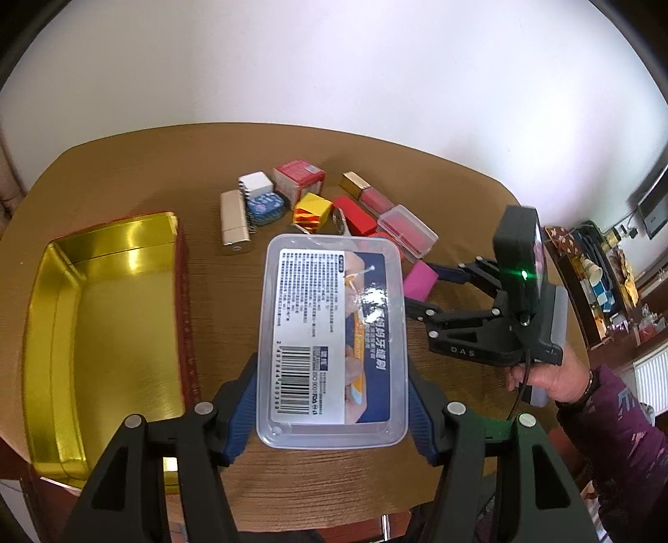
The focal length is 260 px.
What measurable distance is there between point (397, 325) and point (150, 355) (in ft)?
0.75

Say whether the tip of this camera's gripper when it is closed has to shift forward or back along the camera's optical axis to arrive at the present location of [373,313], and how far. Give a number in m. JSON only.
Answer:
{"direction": "back", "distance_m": 0.028}

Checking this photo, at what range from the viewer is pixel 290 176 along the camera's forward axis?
300 mm

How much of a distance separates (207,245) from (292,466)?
25.1cm

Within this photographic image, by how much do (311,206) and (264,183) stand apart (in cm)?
6.6

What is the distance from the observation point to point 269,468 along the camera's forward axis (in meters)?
0.18

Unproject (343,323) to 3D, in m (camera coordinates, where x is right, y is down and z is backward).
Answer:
(0.005, 0.015, -0.100)

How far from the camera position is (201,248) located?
26.9 cm

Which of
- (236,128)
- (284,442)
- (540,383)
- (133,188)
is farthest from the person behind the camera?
(236,128)

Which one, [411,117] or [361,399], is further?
[411,117]

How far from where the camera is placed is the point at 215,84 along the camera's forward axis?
0.35m

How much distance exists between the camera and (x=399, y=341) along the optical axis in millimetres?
100

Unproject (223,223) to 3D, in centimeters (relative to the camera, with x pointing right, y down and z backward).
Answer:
(-12.2, -7.1, -27.3)

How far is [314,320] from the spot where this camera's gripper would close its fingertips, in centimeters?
3.8

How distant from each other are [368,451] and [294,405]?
175mm

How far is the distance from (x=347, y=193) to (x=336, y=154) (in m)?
0.11

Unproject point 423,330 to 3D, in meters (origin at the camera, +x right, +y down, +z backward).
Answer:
(0.108, 0.052, -0.282)

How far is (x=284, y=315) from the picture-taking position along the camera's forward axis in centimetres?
10.0

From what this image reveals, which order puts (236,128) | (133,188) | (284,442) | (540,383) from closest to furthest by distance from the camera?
(284,442)
(540,383)
(133,188)
(236,128)

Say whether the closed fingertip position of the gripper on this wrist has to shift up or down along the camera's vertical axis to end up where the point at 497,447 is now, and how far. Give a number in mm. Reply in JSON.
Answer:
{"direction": "down", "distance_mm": 19}

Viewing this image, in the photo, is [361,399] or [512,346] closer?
[361,399]

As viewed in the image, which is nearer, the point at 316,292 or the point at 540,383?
the point at 316,292

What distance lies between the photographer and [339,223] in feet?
1.10

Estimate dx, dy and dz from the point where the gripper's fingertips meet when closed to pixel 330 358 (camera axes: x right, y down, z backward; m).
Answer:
(0.001, -0.007, 0.035)

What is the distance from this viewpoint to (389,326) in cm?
10.1

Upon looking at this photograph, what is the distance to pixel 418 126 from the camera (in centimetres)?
45.1

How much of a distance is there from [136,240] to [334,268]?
0.799 ft
